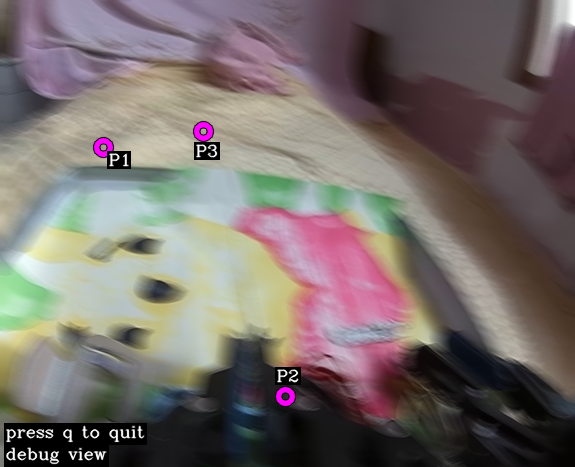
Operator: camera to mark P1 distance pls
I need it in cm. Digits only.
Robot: 27.6
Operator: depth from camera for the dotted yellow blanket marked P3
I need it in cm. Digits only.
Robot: 43.7
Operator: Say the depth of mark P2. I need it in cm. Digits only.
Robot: 7.7
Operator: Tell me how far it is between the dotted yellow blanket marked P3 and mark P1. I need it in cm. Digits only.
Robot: 18.8
